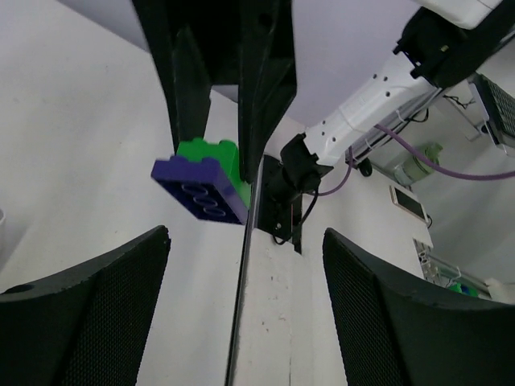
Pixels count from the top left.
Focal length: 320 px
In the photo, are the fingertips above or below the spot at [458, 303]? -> Above
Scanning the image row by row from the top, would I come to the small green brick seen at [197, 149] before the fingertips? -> Yes
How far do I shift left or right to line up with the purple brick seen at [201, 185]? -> 1.8 centimeters to the left
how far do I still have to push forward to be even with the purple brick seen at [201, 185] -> Around 1.1 centimeters
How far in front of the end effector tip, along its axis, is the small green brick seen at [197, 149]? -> Around 3.9 centimeters
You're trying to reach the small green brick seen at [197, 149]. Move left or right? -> Left
